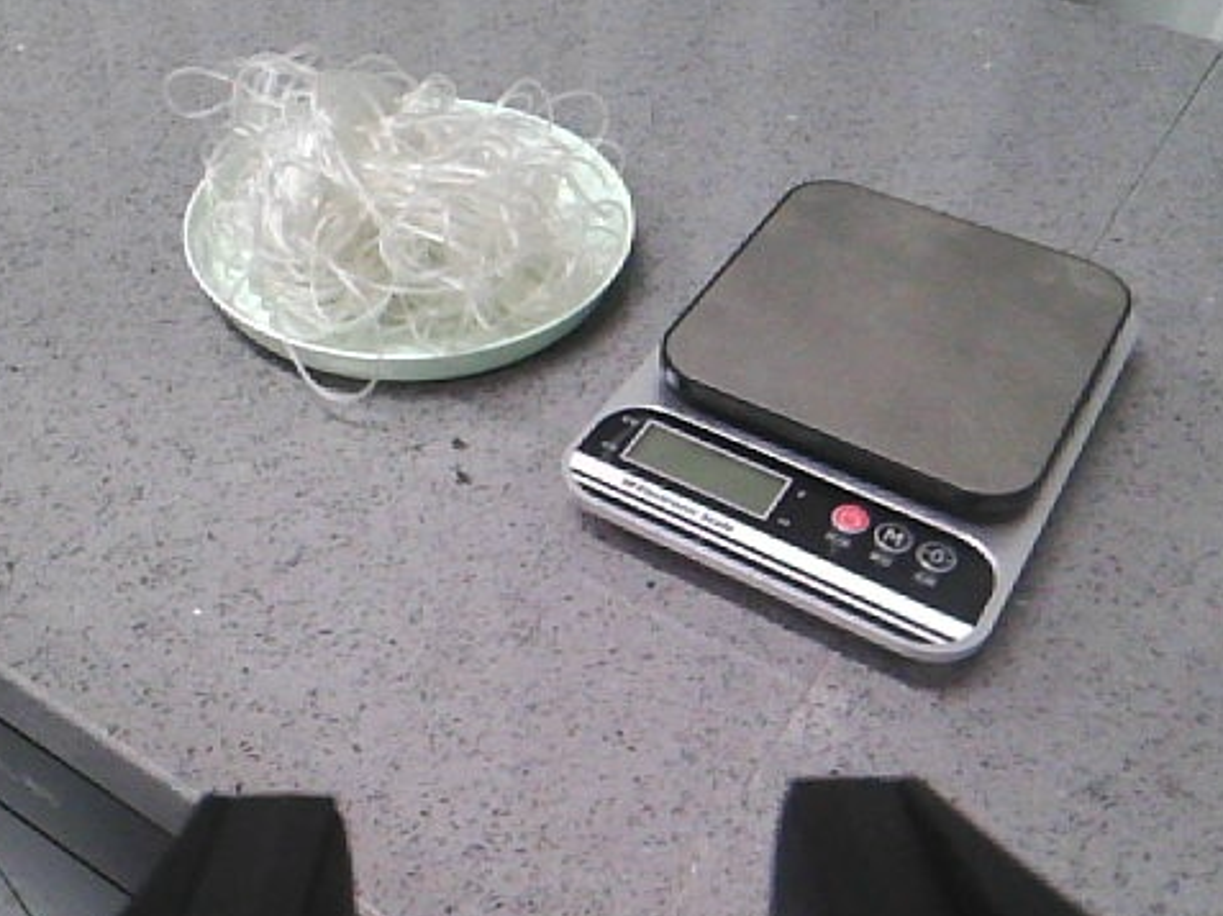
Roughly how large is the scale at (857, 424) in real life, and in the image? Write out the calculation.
Real size ≈ 14.0 cm
Edge pixels: (687, 311), (1057, 494)
Apparent size = √((1057 − 687)² + (494 − 311)²) = 413 px
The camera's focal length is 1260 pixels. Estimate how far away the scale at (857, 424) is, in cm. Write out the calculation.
Depth = focal length × real size / apparent size = 1260 × 14.0 / 413 = 42.7 cm
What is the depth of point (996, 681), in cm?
39.3
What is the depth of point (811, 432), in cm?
41.8
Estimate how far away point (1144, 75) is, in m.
0.654
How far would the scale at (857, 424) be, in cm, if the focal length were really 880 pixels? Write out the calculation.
Depth = focal length × real size / apparent size = 880 × 14.0 / 413 = 29.8 cm
